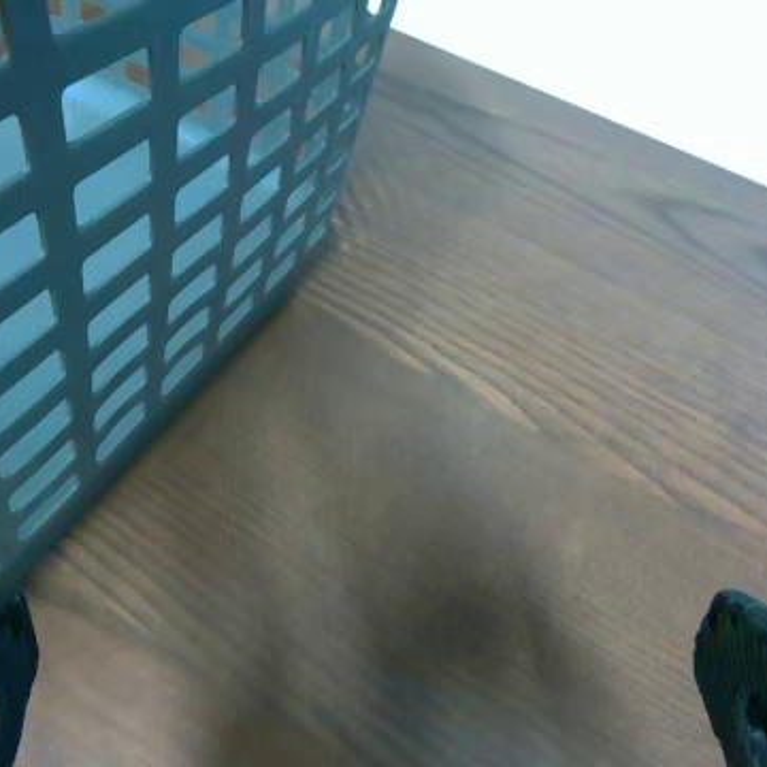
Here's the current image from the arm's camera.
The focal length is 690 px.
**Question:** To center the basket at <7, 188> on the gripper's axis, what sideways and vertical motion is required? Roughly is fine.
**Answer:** 7 cm left, 5 cm up

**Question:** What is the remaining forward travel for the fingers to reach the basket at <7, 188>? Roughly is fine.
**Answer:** Approximately 6 cm

